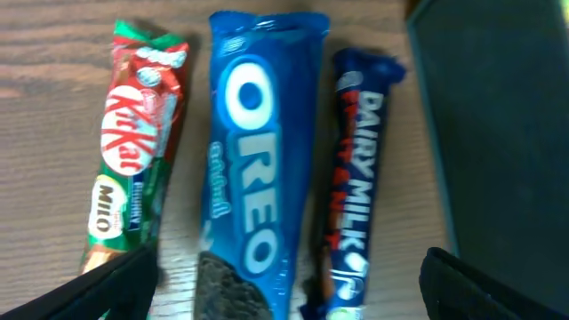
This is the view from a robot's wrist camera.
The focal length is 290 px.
If this photo were rotated 180 degrees, which side of the KitKat bar at pixel column 132, row 151 would the Dairy Milk bar at pixel column 361, row 178 be on: right or left? Left
I want to add a text label beside the KitKat bar at pixel column 132, row 151 on its side away from the gripper. Should it go to the right or left of the KitKat bar at pixel column 132, row 151? Left
Tallying items from right to left across the image, does the Dairy Milk bar at pixel column 361, row 178 get tallied before the Oreo packet at pixel column 258, row 178? Yes
